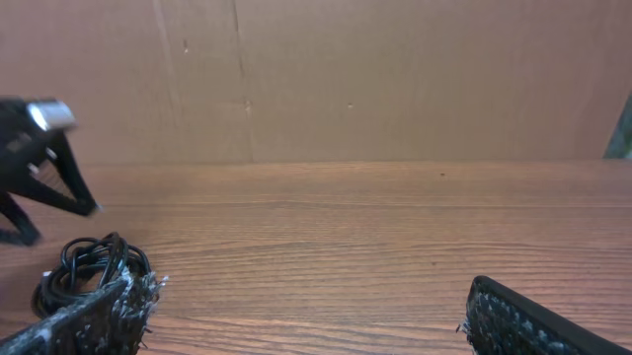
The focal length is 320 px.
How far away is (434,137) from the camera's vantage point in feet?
1.988

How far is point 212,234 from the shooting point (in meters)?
0.439

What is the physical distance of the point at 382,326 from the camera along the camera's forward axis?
0.294 m

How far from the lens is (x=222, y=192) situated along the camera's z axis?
54.5 cm

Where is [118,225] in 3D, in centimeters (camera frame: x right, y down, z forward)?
(-28.7, 7.3, 46.9)

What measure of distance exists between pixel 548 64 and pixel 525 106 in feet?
0.239

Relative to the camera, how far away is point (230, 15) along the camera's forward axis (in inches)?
21.30

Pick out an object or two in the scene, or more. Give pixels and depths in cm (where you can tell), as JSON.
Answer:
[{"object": "cables", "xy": [89, 265]}, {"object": "brown cardboard wall", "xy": [395, 80], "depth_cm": 56.7}]

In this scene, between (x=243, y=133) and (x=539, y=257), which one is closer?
(x=539, y=257)

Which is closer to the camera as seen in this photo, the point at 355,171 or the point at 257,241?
the point at 257,241

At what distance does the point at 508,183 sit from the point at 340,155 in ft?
0.967

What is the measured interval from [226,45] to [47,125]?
1.099 ft

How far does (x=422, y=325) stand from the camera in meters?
0.293

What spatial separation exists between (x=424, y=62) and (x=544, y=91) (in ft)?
0.716

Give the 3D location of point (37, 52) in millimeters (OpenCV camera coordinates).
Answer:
(-515, -230, 592)

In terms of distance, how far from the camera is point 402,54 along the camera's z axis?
54.7cm

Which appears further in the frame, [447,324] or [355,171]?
[355,171]

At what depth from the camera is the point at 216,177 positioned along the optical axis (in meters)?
0.599
